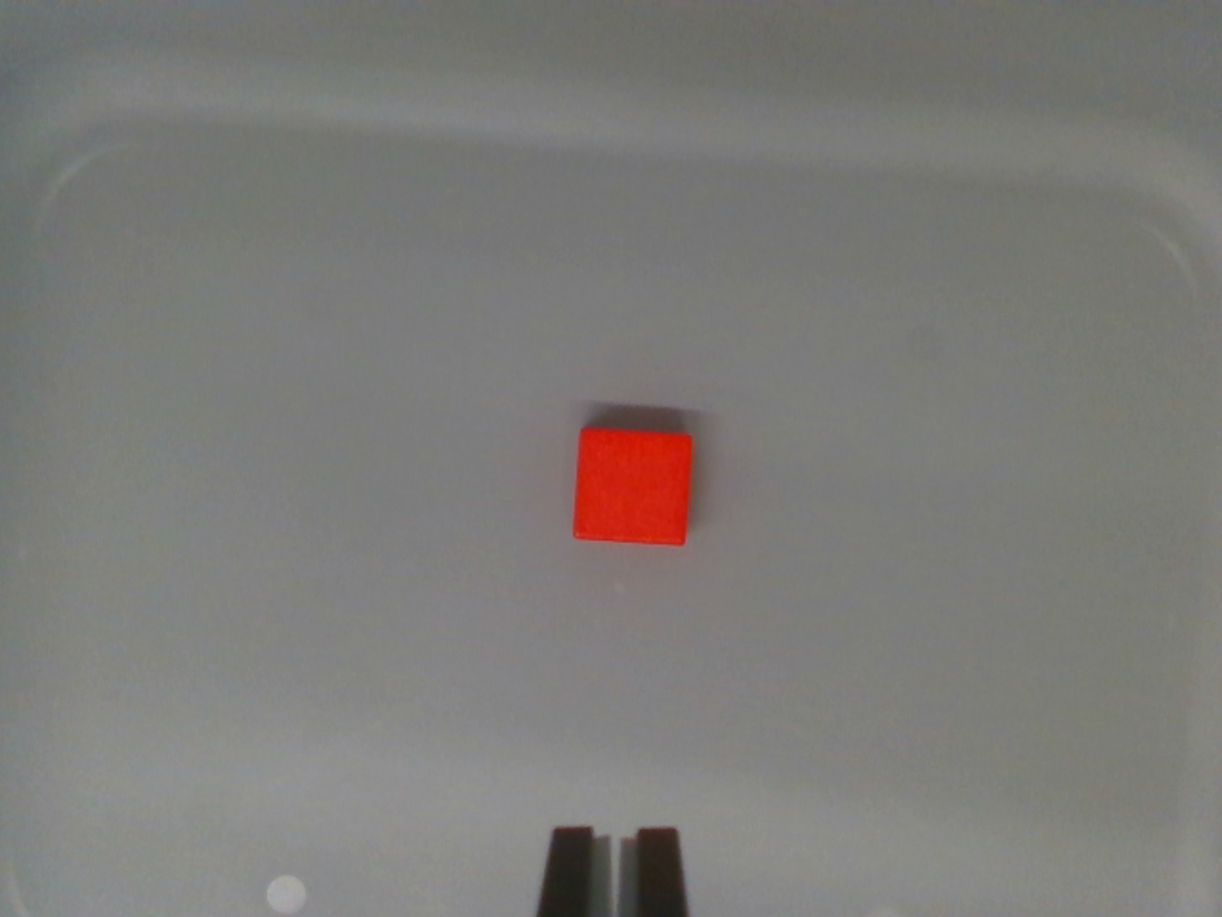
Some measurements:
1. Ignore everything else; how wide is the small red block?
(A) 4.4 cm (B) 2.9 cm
(A)
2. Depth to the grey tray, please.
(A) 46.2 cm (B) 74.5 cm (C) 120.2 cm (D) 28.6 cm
(A)
